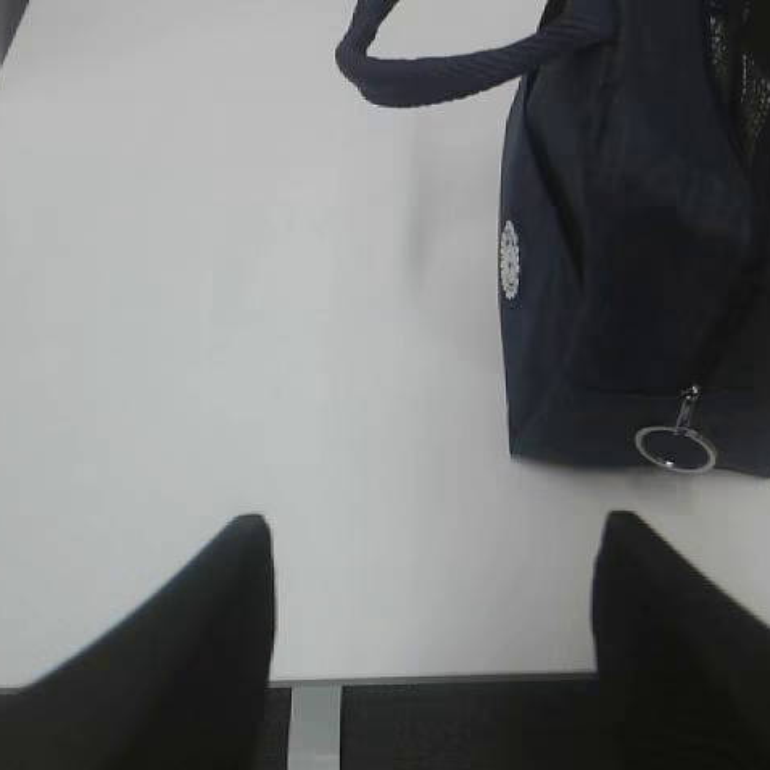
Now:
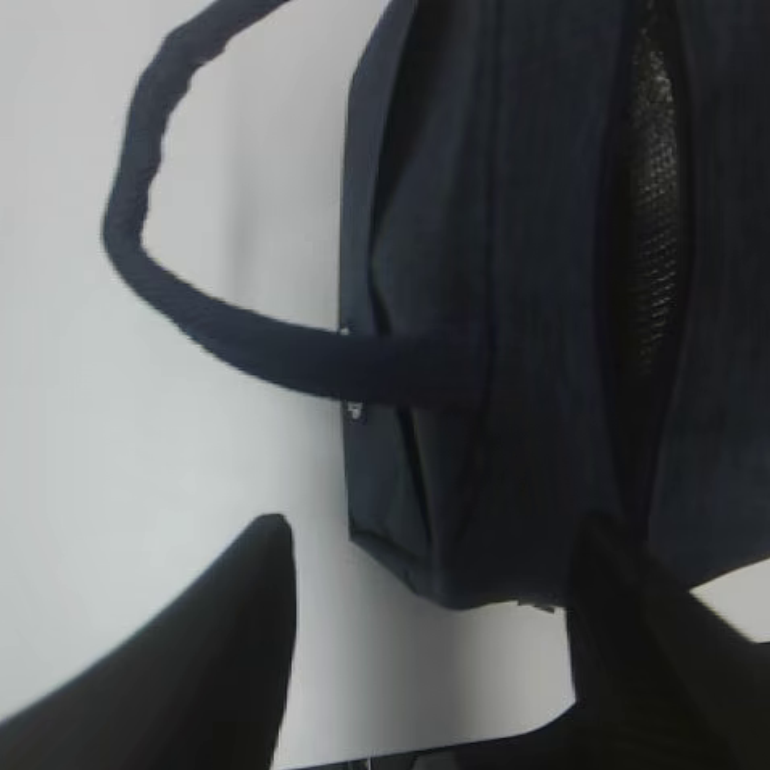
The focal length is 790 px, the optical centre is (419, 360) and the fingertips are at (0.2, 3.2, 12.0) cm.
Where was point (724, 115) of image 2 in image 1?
out of view
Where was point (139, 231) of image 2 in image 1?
[365, 48]
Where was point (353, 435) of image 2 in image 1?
[509, 330]
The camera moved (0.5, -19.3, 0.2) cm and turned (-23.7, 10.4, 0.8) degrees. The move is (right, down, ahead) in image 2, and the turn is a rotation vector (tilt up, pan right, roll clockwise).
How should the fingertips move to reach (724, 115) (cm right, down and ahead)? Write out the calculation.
In image 1: out of view, so can't triangulate
Depth ≈ 18.7 cm
Right of the camera ≈ 7.1 cm
Down from the camera ≈ -5.7 cm
Offset = (right, down, depth) − fingertips = (7.1, -5.7, 18.7) − (0.2, 3.2, 12.0) = (6.9, -8.9, 6.7) cm
If I closed now, would that point be between the fingertips? no
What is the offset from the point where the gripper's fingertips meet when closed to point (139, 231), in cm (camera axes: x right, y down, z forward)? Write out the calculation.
In image 1: (365, 48)
Lens distortion: small
Without the rotation = (365, 48) rotated by (23.7, -10.4, -0.8) degrees = (163, -459)
Parallax in y = -459 − 231 = -690 px
Pixels from centre = -459 − 360 = -819 px
Depth = (focal length × move down − pixels from centre × move ahead) / parallax = (790 × (-19.3) − (-819) × 0.2) / (-690) = (-15247 − (-163.8)) / (-690) = -15083.2 / (-690) = 21.9 cm
Right of the camera = (x − centre x) × depth / focal length = (139 − 419) × 21.9 / 790 = -7.8 cm
Down from the camera = (y − centre y) × depth / focal length = (231 − 360) × 21.9 / 790 = -3.6 cm
Offset = (right, down, depth) − fingertips = (-7.8, -3.6, 21.9) − (0.2, 3.2, 12.0) = (-8.0, -6.8, 9.9) cm
If I closed now, would that point be between the fingertips? no
